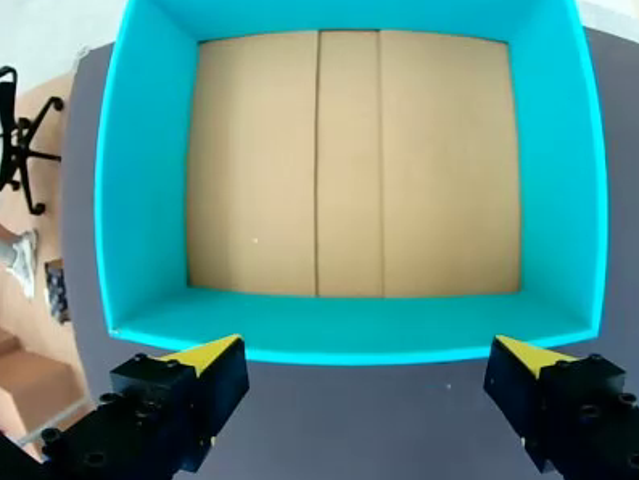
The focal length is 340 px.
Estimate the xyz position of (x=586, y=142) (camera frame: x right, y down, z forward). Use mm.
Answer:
(189, -68, 181)

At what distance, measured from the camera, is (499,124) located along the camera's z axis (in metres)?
0.302

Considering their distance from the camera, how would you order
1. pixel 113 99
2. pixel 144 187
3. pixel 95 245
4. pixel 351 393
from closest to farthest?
pixel 113 99 → pixel 144 187 → pixel 351 393 → pixel 95 245

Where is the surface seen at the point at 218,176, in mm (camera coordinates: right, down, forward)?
(-109, -65, 347)

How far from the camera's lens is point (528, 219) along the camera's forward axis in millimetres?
291

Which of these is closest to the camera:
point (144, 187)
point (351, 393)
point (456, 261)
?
point (144, 187)

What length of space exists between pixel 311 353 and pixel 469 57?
0.324 metres

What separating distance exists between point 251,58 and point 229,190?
14.6 cm

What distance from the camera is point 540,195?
0.265 meters

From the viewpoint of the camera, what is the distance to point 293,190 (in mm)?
336

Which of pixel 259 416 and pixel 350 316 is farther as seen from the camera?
pixel 259 416

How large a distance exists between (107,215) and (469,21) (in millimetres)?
376

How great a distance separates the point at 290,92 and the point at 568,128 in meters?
0.266

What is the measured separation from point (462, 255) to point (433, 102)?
159 mm

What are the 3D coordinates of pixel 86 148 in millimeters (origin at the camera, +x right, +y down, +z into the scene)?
(-330, -114, 380)

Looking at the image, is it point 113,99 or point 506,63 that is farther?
point 506,63

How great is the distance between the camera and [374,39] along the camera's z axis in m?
0.312

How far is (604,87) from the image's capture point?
278mm

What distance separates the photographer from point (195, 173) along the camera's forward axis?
35.1 cm

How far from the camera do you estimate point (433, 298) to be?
12.51 inches

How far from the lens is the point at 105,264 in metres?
0.227

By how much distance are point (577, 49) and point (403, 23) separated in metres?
0.184
